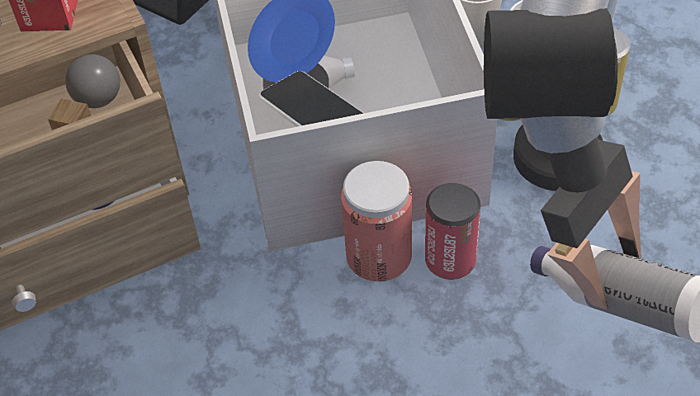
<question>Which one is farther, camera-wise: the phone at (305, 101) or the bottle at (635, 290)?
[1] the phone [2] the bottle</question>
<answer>1</answer>
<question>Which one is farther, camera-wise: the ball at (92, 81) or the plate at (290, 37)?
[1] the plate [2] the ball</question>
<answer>1</answer>
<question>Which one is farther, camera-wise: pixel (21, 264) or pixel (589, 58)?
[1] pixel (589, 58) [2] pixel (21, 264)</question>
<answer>2</answer>
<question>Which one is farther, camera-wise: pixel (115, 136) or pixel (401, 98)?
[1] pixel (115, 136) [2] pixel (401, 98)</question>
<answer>2</answer>
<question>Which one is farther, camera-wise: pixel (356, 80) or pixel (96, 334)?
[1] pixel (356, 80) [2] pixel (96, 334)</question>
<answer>1</answer>
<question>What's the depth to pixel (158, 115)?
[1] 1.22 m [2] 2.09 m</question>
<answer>1</answer>
